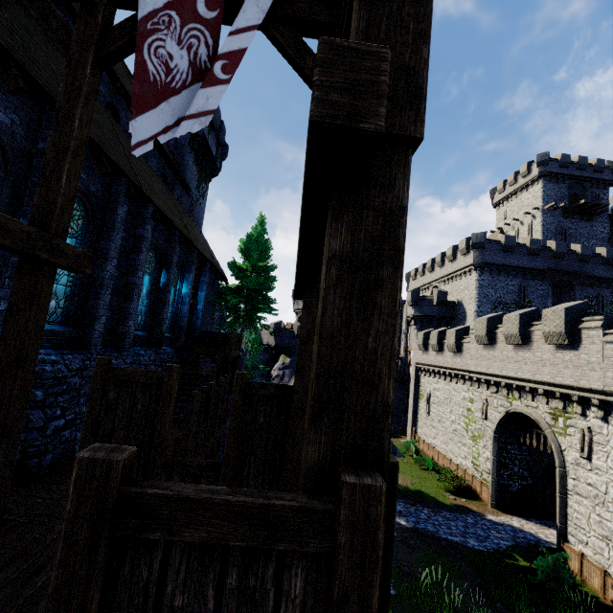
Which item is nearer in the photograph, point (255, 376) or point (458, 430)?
point (255, 376)

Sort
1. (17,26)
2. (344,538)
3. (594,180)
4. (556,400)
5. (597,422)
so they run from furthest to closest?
(594,180) > (556,400) > (597,422) > (17,26) > (344,538)

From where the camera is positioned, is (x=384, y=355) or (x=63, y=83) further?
(x=63, y=83)

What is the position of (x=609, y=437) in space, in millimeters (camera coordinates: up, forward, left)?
(-5642, 13227, -13082)

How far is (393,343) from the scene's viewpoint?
1296 mm

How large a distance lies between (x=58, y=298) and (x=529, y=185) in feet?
187

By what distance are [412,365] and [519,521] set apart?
16.8 metres

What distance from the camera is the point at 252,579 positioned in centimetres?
111

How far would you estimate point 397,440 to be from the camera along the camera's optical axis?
3206 centimetres

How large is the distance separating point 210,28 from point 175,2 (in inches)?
20.6

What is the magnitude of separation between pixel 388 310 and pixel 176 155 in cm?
2792

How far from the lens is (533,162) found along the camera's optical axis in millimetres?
45031

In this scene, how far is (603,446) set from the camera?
13414mm

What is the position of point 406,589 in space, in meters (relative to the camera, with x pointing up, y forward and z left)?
(-9.70, 10.51, -3.43)

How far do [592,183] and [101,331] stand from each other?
196ft

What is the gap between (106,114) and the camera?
11.7m

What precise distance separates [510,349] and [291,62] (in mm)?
20343

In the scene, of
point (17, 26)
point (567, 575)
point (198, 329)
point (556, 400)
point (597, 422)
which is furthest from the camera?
point (198, 329)

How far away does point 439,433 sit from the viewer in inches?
1079

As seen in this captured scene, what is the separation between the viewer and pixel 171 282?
1530cm

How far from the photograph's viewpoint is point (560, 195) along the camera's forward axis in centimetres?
4269

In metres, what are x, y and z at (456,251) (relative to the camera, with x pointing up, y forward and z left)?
(7.08, 39.41, -19.27)

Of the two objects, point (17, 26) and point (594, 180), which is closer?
point (17, 26)
